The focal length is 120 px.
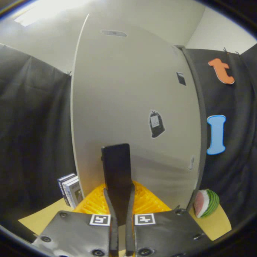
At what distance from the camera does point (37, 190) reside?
58.2 cm

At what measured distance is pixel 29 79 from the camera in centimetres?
58.1

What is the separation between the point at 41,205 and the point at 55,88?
110.4 centimetres

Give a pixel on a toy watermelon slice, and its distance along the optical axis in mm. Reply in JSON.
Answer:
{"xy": [206, 203], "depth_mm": 462}

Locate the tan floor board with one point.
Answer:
[41, 220]

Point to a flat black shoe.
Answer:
(116, 165)

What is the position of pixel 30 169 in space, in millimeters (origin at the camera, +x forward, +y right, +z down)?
(588, -667, 319)

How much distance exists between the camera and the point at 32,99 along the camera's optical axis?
64.2 centimetres

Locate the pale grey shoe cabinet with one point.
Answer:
(134, 98)

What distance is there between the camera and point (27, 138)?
0.60m

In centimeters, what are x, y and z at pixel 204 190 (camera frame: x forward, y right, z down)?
(59.6, 52.6, 47.2)

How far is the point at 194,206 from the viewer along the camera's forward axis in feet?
1.76

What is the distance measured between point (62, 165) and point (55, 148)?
0.18 m

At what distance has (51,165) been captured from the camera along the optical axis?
0.76 meters

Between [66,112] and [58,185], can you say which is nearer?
[58,185]

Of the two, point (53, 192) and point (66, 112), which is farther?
point (66, 112)

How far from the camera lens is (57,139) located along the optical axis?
864mm

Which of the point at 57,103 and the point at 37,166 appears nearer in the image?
the point at 37,166

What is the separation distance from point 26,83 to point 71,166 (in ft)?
2.86

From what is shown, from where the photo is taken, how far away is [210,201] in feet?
1.53

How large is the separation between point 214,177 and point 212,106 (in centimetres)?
63.9
